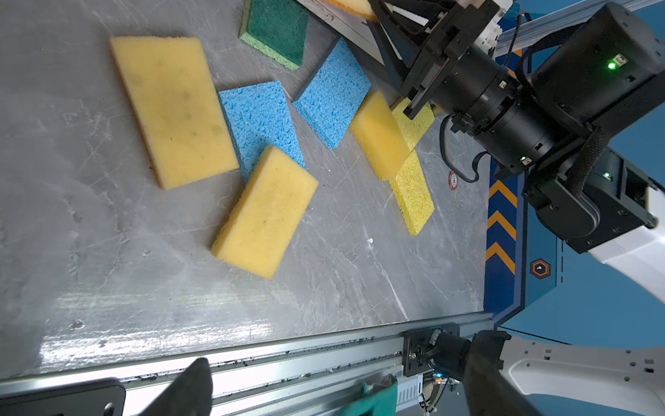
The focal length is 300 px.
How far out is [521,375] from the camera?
1.393ft

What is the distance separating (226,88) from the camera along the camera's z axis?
0.311 meters

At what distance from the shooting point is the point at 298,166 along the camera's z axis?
0.323 meters

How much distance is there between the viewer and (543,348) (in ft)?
1.402

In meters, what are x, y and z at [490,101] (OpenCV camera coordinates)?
(0.134, -0.085, 0.251)

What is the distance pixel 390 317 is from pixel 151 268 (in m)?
0.366

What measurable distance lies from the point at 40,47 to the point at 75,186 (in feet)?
0.313

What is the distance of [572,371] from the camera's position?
0.381 metres

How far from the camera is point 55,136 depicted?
8.88 inches

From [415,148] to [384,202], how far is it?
112mm

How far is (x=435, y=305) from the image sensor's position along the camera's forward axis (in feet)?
1.972

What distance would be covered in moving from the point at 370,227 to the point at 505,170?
0.218 m

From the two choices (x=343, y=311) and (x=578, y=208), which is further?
(x=343, y=311)

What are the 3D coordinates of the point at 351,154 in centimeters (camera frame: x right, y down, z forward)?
(2.8, -7.3, 43.6)

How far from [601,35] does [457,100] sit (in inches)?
3.86

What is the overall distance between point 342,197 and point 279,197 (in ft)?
0.420

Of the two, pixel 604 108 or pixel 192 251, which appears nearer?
pixel 604 108

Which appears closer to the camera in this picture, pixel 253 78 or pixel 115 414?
pixel 115 414

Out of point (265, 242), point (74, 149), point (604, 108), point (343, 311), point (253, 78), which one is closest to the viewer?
point (604, 108)

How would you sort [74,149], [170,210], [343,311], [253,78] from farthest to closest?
1. [343,311]
2. [253,78]
3. [170,210]
4. [74,149]

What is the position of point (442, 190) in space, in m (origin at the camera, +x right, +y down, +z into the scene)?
(0.230, -0.034, 0.620)

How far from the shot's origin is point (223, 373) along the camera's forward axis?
12.32 inches

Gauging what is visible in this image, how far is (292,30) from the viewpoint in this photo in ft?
1.122
